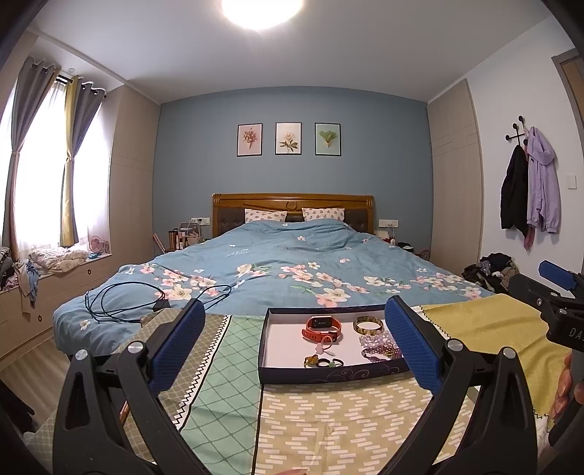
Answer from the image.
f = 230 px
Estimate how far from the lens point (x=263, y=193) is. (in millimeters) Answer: 2487
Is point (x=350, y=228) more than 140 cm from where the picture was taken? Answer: Yes.
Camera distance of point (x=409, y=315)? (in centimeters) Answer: 8.7
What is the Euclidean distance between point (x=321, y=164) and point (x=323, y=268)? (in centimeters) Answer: 167.5
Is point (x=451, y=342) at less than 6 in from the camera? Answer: Yes.
